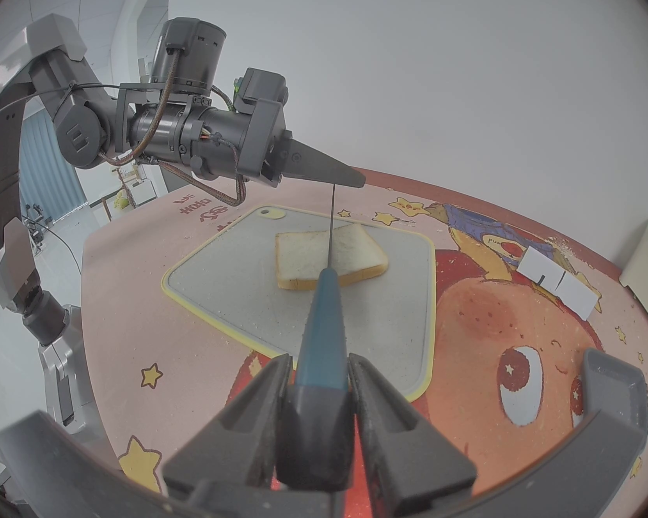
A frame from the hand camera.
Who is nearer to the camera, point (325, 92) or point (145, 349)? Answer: In this photo, of point (325, 92) and point (145, 349), the one closer to the camera is point (145, 349).
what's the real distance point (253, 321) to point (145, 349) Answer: Taking depth into account, point (253, 321) and point (145, 349) are 0.10 metres apart.
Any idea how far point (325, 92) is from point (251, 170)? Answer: A straight line from point (325, 92) to point (251, 170) would be 0.48 metres long.
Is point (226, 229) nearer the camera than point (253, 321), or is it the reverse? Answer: Between point (226, 229) and point (253, 321), the lens is nearest to point (253, 321).
